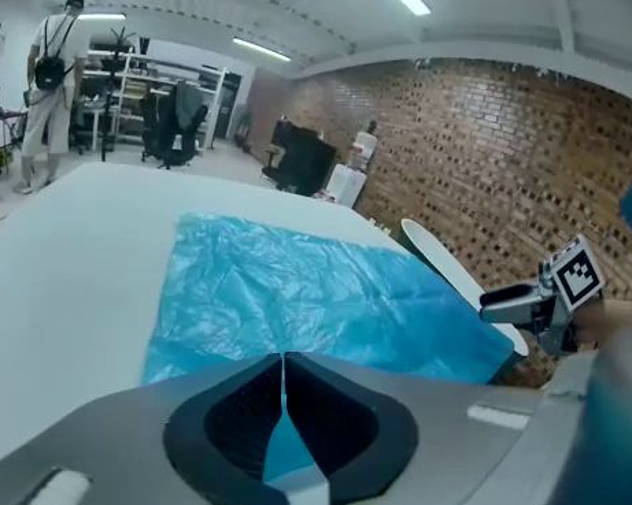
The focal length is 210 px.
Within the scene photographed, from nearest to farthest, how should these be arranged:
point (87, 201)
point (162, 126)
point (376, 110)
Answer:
point (87, 201) < point (162, 126) < point (376, 110)

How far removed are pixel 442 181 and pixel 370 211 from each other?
33.42 inches

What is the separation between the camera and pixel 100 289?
0.122 meters

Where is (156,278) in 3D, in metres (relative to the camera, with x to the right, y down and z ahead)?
(-0.158, 0.028, 0.169)

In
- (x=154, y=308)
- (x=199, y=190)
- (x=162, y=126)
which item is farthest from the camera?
(x=162, y=126)

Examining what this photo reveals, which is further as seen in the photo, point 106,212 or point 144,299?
point 106,212

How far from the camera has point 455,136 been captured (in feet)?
5.253

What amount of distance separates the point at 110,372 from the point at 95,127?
4.188 metres

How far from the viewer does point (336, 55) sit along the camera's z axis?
9.245ft

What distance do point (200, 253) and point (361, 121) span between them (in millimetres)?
2985

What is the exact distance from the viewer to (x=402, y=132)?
2047 mm

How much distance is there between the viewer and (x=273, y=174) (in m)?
2.462

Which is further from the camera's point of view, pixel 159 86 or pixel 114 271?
pixel 159 86

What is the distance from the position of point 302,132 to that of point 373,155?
1.050m

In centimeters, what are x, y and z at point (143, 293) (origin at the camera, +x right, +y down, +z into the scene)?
(-15.6, 4.1, 14.7)

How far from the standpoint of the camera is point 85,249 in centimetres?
13.7

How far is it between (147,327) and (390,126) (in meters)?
2.730

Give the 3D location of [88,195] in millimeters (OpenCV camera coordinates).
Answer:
(-350, -90, 196)

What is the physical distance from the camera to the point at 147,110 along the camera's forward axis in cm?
186.8

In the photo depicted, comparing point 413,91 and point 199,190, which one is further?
point 413,91

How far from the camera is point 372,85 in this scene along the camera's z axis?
7.595ft

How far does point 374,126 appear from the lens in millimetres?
2130

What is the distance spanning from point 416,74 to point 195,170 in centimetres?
320.6
